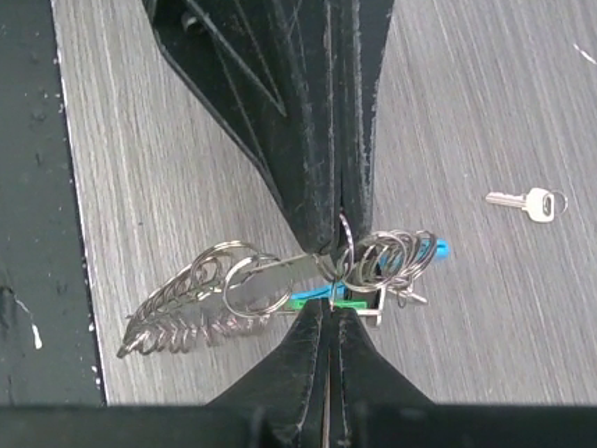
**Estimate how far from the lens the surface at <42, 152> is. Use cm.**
33.8 cm

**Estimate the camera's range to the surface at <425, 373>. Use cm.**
33.8 cm

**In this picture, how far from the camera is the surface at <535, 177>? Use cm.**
37.7 cm

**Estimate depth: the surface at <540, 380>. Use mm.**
346 mm

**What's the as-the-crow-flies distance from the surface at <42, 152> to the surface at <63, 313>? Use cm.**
9.8 cm

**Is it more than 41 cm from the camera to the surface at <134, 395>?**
no

